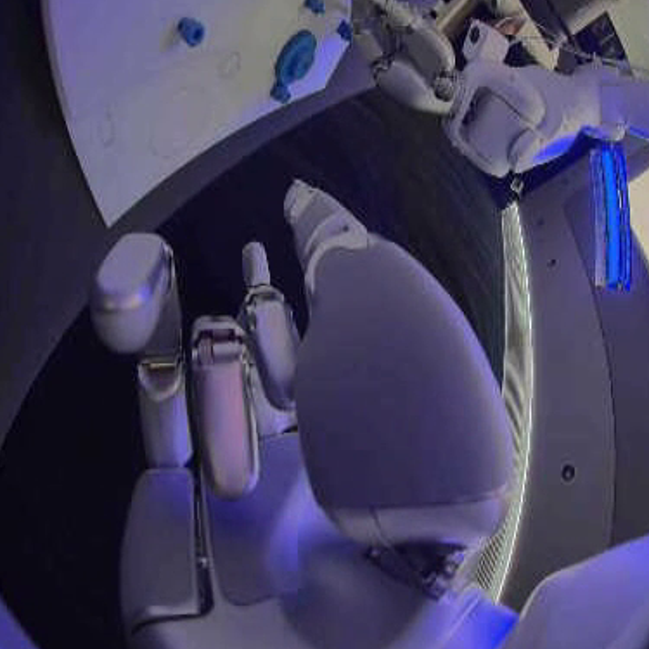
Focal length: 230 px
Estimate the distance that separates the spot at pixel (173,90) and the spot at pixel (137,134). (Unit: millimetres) 39 millimetres
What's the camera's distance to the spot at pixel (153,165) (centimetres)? 15.7 centimetres
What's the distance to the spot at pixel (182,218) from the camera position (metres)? 0.271 metres
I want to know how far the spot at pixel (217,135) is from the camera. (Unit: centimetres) 21.1 centimetres
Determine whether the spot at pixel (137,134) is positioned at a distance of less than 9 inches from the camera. yes
